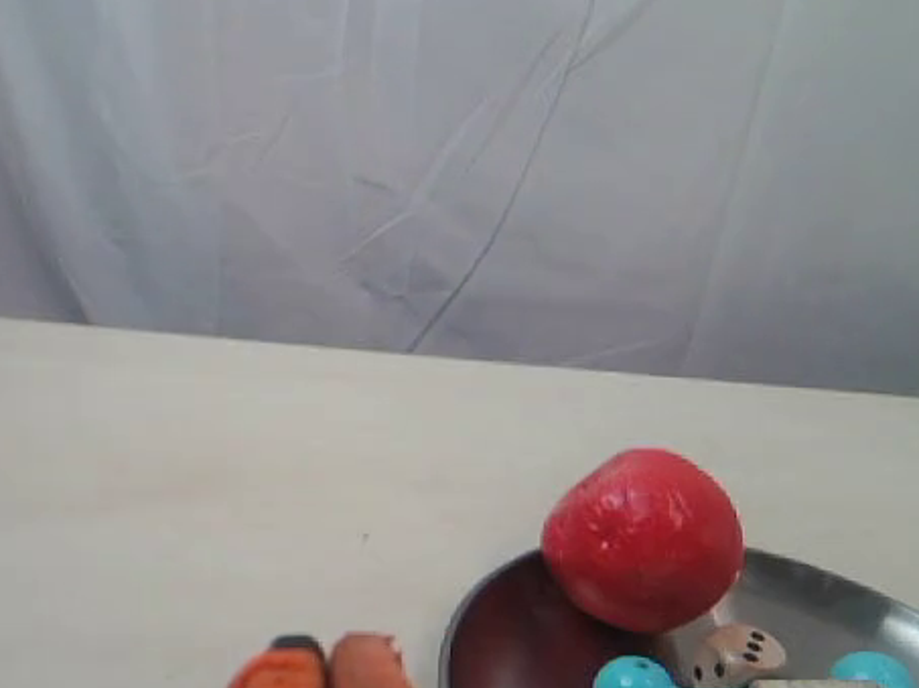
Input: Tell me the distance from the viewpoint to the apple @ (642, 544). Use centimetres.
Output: The estimated depth of the apple @ (642, 544) from the camera is 41.2 centimetres.
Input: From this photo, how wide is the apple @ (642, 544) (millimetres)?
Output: A gripper closing on the apple @ (642, 544) needs an opening of about 78 millimetres.
